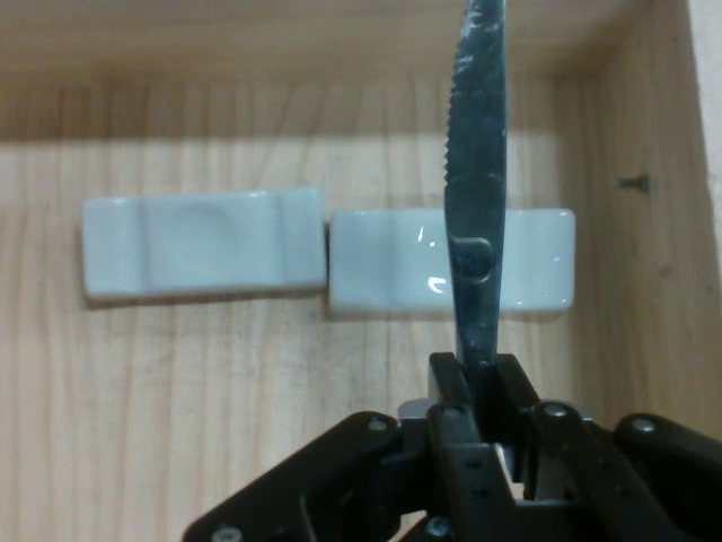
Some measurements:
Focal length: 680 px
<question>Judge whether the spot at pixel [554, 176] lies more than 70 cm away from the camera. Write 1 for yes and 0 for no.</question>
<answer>0</answer>
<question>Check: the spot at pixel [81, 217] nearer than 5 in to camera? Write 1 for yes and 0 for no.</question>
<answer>0</answer>
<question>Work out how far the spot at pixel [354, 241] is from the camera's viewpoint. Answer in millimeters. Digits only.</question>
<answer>294</answer>
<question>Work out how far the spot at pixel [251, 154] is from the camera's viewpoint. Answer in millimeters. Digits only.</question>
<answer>323</answer>
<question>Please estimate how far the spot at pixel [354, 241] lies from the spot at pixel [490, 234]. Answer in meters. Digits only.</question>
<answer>0.13</answer>
